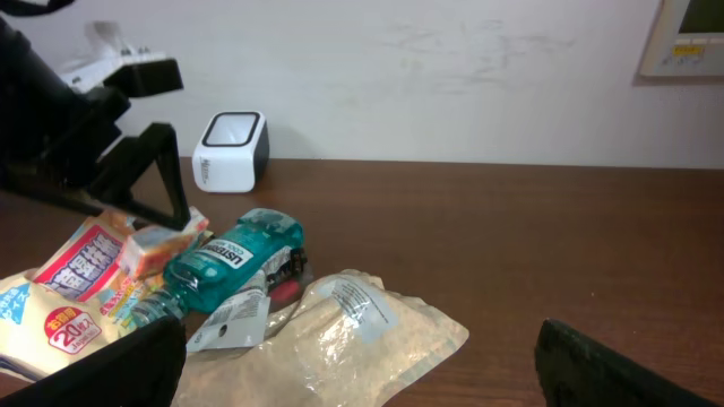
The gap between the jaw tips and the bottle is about 27 centimeters.
